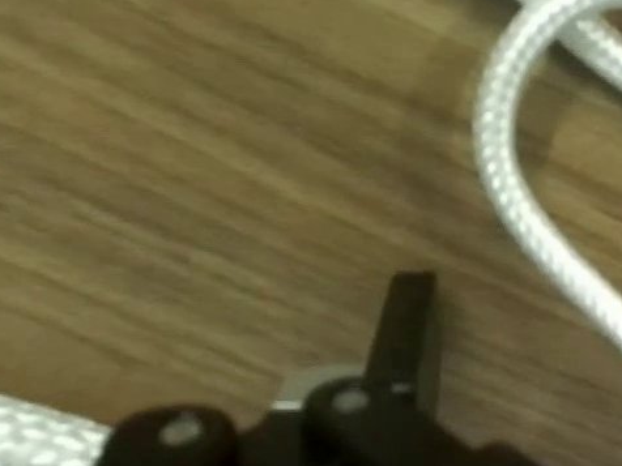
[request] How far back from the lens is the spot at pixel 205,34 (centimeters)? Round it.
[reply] approximately 16 centimeters
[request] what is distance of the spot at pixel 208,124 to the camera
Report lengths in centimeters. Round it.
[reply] approximately 16 centimeters
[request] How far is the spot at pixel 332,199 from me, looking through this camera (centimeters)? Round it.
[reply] approximately 16 centimeters
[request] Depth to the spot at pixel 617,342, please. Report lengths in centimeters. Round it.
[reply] approximately 15 centimeters
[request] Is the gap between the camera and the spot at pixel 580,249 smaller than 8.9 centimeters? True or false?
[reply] false
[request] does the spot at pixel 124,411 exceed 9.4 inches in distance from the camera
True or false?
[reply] false
